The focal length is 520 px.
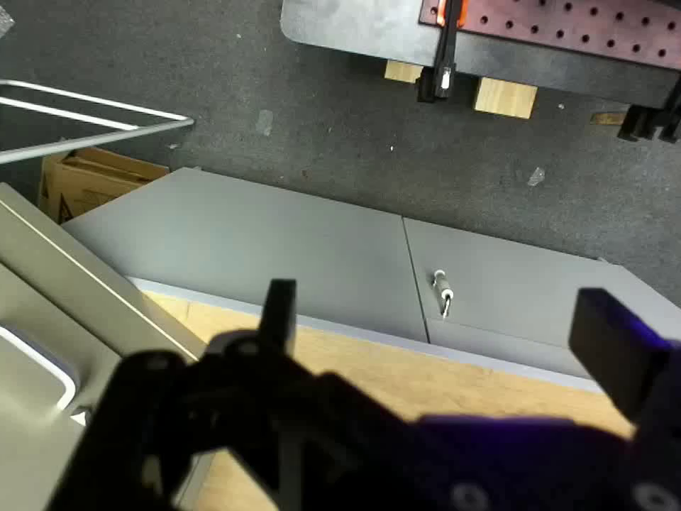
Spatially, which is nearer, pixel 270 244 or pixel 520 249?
pixel 270 244

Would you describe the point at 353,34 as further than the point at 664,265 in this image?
No

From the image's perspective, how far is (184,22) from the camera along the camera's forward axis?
1.38 meters

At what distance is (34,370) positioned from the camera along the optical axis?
42.2 cm

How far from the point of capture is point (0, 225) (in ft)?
1.72

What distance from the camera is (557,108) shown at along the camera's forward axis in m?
1.37

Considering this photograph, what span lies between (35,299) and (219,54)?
1081 millimetres

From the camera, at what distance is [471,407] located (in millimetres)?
630

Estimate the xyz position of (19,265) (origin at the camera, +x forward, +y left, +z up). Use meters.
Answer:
(0.500, 0.313, -0.010)

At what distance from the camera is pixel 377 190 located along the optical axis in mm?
1456

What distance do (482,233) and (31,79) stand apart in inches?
52.62

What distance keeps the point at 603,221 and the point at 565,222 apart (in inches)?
3.91

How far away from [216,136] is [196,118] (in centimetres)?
7.2

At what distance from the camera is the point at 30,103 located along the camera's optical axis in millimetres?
1405

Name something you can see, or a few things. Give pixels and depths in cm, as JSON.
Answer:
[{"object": "wooden countertop", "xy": [394, 368], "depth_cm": 62.2}]

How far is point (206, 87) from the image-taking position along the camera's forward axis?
1.42m

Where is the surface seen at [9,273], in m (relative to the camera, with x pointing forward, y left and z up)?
(0.481, 0.310, -0.017)
